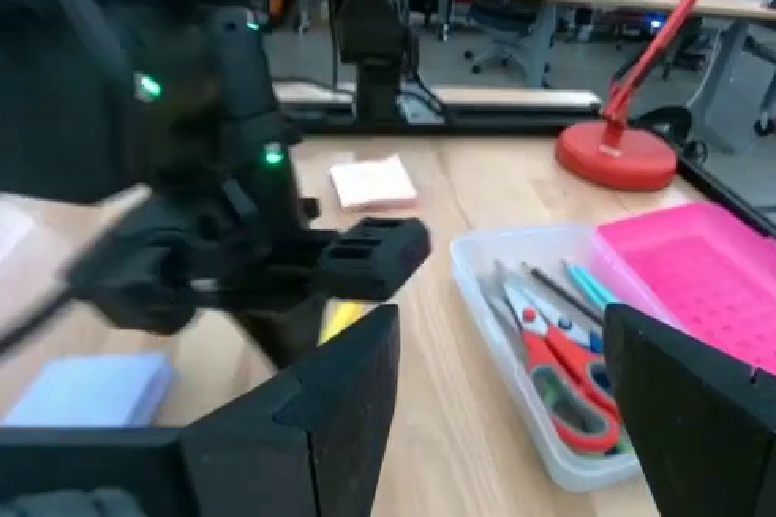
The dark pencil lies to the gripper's right.
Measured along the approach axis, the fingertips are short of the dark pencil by 29.8cm.
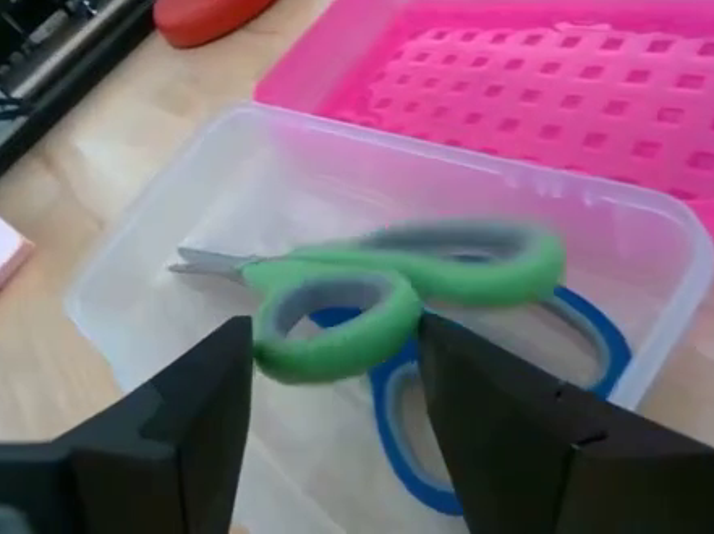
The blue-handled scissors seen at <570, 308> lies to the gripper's right.
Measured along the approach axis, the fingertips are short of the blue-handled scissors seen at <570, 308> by 4.2cm.
